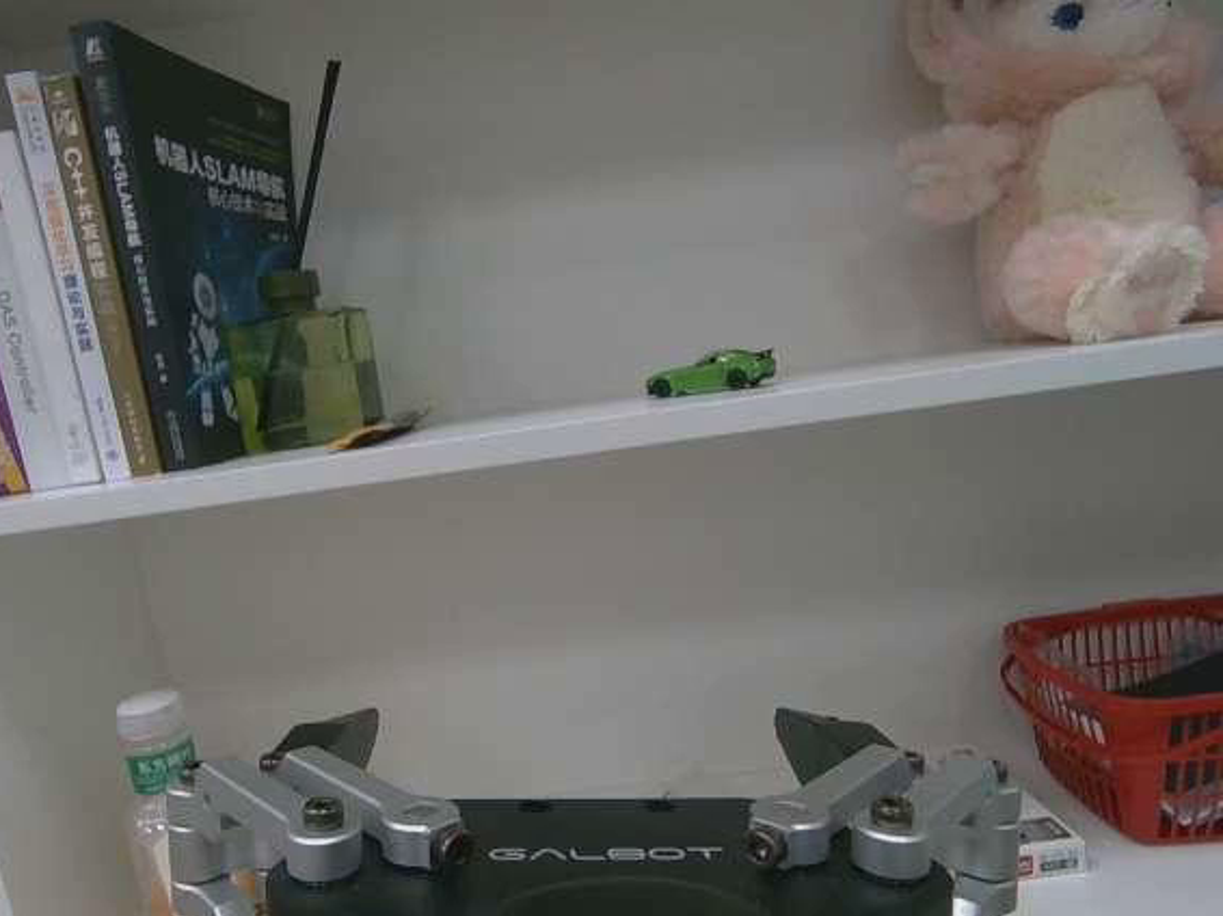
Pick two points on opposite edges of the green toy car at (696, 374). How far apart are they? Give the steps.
Physical size ≈ 8.3 cm
Edges: (644, 382), (776, 363)
Size in the image = √((776 - 644)² + (382 - 363)²) = 133 px
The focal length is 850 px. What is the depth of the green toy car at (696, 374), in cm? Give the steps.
Depth = focal length · physical size / size in the image = 850 · 8.3 / 133 = 53.0 cm
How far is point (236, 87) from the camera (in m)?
0.594
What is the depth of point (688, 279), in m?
0.670
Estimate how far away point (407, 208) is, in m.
0.669
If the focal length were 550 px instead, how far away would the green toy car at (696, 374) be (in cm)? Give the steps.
Depth = focal length · physical size / size in the image = 550 · 8.3 / 133 = 34.3 cm
